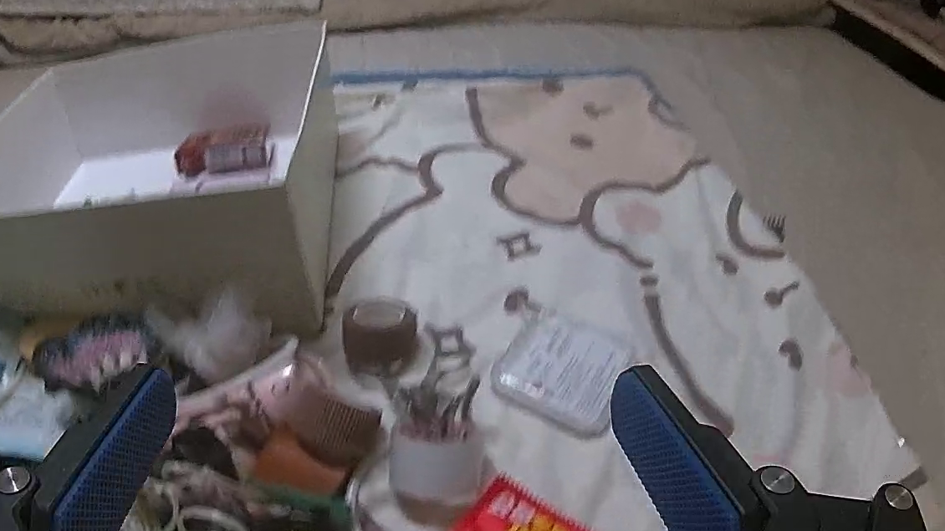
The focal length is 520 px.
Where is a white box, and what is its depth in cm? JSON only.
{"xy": [36, 224], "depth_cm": 24.8}
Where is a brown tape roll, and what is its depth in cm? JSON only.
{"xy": [380, 330], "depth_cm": 27.9}
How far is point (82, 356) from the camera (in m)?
0.231
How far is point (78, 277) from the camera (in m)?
0.276
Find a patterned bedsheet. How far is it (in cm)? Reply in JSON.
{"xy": [486, 201], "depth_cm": 41.6}
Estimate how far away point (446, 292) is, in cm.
34.2
